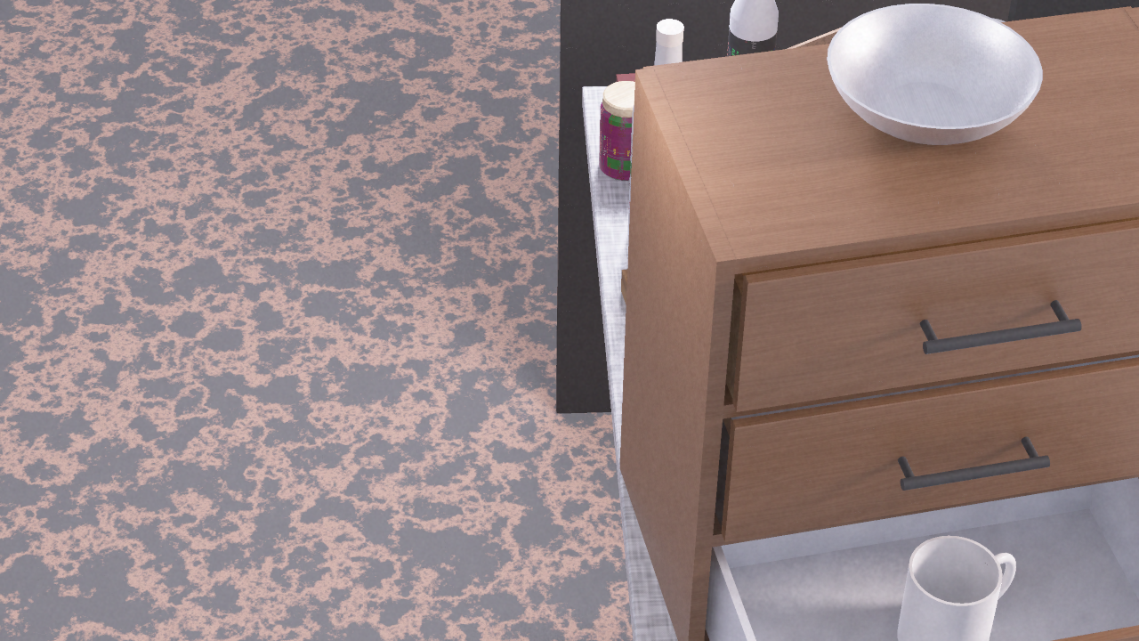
(1) Camera-to-bowl at pixel [933, 72] range, in m? Answer in a sentence.
Solution: The range from the camera to the bowl at pixel [933, 72] is 1.97 m.
(2) In this photo, does the mug at pixel [952, 581] lie less than 5 m from the point the shot was taken from? Yes or no?
Solution: Yes.
(3) Assess if the surface at [986, 206] is at a larger distance from the camera than the surface at [247, 65]. Yes or no?
Solution: No.
(4) I'd like the distance from the camera to the surface at [959, 622]. Answer in m. Answer in a sentence.
Solution: The surface at [959, 622] is at a depth of 2.05 m.
(5) Is the surface at [1097, 629] farther from the camera than the surface at [127, 270], or is it the other way around? Answer in a sentence.
Solution: For the surface at [1097, 629] versus the surface at [127, 270], the deeper object is the surface at [127, 270].
